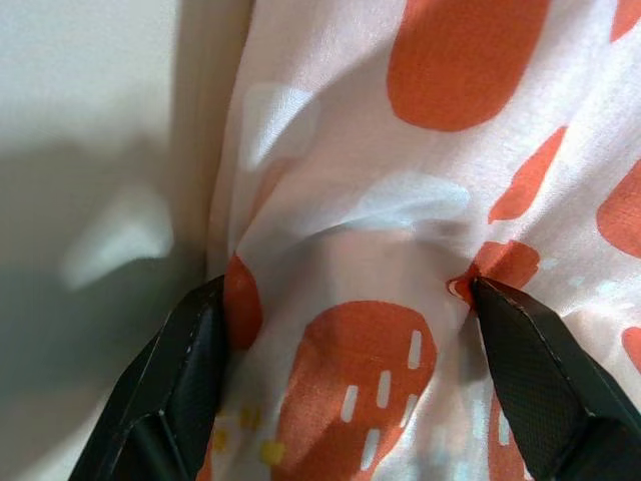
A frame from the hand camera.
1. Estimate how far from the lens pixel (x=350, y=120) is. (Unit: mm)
It's about 81 mm away.
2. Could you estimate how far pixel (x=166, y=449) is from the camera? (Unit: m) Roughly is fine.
0.07 m from the camera.
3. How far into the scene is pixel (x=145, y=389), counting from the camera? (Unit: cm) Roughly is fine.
7 cm from the camera.
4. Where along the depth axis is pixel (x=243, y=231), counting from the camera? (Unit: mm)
Roughly 96 mm.
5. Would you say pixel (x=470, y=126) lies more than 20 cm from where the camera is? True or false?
False.
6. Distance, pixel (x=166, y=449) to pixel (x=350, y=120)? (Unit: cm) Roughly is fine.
I'd say 7 cm.
